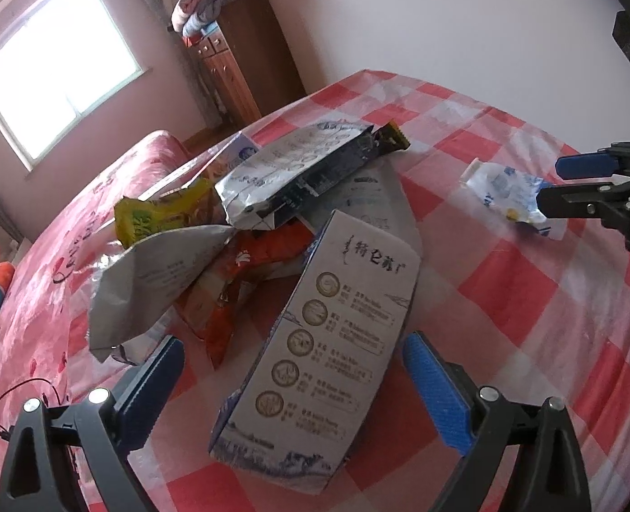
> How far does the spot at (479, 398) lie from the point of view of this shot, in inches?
2.5 inches, roughly.
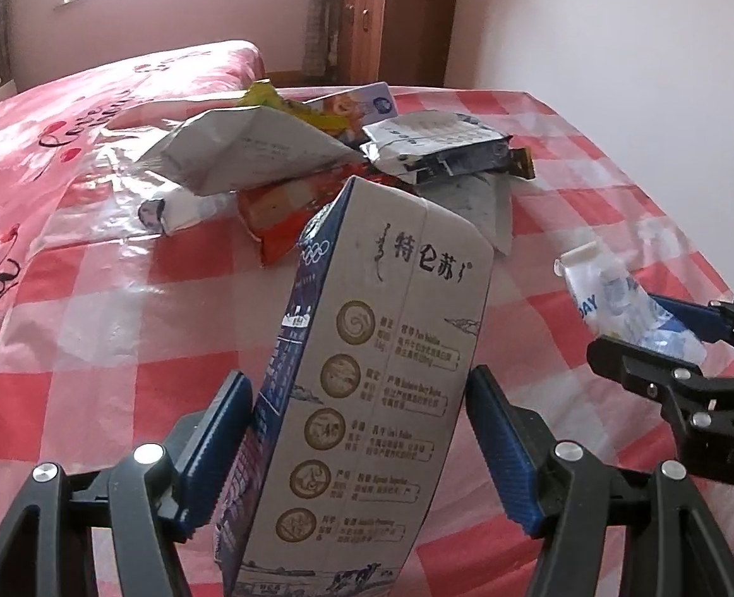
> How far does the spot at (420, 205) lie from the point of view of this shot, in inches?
4.3 inches, roughly.
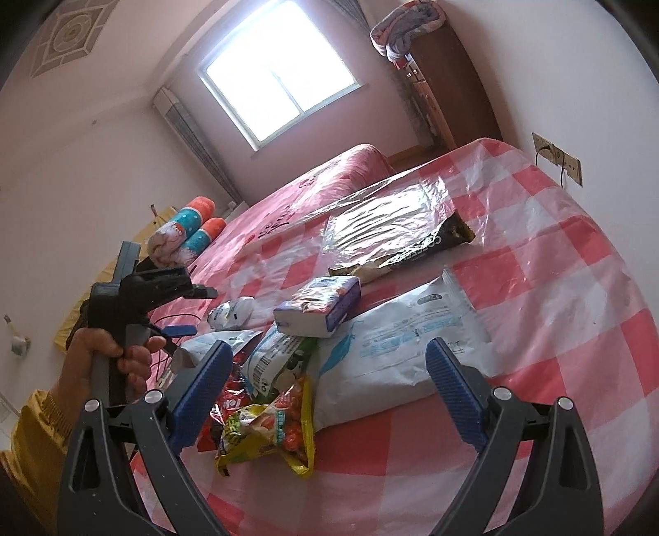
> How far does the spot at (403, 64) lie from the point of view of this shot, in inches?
53.9 inches, roughly.
